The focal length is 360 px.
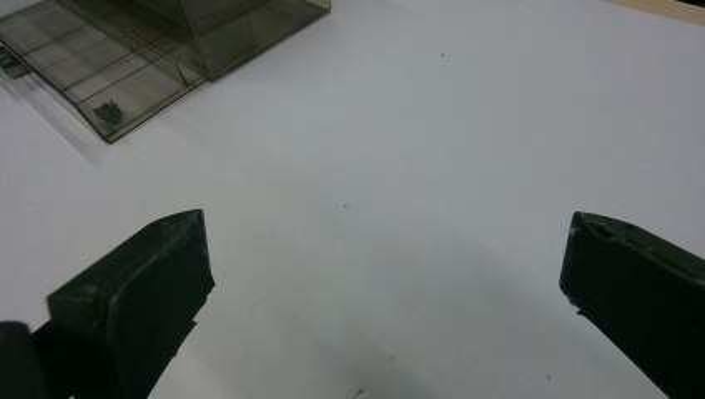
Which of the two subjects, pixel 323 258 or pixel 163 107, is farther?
pixel 163 107

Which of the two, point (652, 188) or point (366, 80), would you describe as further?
point (366, 80)

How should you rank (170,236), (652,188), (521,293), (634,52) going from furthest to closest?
(634,52), (652,188), (521,293), (170,236)

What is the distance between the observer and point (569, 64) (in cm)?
26.2

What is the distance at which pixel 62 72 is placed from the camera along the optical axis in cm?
27.3

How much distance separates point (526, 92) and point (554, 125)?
34 millimetres

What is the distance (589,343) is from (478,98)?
0.520ft

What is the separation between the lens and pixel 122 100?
24.4 centimetres

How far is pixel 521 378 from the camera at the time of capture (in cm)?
14.0

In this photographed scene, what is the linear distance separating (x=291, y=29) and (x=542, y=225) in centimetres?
23.9

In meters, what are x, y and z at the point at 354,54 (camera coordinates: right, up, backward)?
(0.002, 0.111, -0.277)

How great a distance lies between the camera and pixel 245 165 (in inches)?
8.32

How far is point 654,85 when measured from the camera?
0.245 meters

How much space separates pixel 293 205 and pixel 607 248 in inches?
5.71

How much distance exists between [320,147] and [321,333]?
0.110 m

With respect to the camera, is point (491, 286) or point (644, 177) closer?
point (491, 286)

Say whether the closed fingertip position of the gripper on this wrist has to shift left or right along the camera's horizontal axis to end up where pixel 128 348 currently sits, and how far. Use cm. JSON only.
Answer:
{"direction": "left", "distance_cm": 4.5}

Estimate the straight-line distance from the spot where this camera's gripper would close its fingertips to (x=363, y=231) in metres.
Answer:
0.070

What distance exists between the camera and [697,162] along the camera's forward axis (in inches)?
8.00

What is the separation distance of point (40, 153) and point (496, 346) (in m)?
0.277

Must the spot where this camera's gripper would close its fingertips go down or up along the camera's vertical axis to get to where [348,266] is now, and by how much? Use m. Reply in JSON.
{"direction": "down", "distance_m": 0.026}

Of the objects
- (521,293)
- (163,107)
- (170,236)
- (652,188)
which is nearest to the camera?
(170,236)

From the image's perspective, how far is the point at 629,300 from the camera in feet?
0.236

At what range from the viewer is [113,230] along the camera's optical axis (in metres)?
0.186

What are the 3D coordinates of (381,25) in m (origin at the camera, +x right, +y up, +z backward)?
(0.025, 0.145, -0.302)

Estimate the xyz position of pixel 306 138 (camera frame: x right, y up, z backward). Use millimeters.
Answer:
(-28, 37, -223)

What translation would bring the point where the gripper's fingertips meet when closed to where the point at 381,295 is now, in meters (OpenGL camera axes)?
(0.004, -0.037, -0.050)
